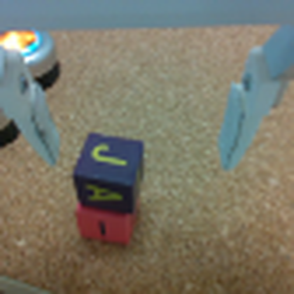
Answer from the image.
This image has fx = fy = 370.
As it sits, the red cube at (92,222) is 1.3 in tall.
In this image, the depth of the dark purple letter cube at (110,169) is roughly 8.3 in.
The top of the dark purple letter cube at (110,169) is 2.7 in above the table.
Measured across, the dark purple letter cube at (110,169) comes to 1.5 in.
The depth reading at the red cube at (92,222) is 9.4 in.
